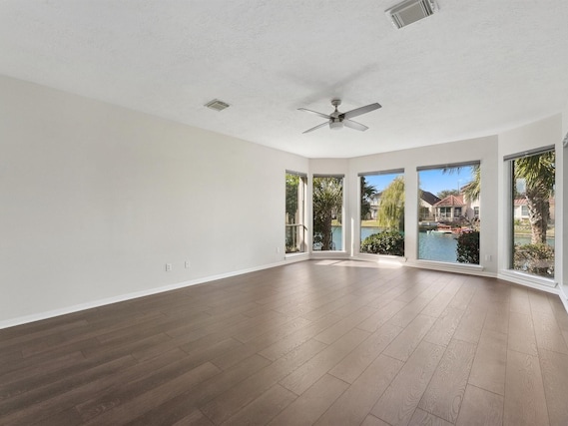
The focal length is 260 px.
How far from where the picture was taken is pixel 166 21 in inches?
82.7

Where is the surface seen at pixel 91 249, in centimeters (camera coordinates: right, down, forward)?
(-257, 49, 353)

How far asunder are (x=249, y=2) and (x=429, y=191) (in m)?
5.53

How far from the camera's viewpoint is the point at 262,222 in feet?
19.3

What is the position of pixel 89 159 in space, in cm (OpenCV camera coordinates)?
(-258, -72, 352)

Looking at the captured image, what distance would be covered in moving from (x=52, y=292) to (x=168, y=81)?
291 centimetres

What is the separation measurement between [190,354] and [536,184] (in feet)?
18.9

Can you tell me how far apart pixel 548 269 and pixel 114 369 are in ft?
19.8

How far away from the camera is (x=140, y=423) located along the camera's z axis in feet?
5.24

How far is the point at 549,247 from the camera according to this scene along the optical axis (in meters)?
4.13

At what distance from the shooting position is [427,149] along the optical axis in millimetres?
5854

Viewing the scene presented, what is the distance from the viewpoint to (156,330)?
285 centimetres

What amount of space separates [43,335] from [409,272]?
5.80 m

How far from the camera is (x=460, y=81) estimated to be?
2.96m

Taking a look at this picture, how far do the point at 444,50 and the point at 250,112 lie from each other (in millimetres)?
2502

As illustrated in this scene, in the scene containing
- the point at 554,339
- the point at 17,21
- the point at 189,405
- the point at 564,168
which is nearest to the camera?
the point at 189,405

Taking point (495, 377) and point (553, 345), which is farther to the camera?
point (553, 345)

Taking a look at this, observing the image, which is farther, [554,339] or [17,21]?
[554,339]

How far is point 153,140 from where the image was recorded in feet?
13.5

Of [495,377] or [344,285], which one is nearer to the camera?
[495,377]

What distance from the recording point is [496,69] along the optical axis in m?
2.71

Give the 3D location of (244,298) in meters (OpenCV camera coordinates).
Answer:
(-0.59, 1.27, 3.87)

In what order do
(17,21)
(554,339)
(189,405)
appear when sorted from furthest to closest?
(554,339)
(17,21)
(189,405)
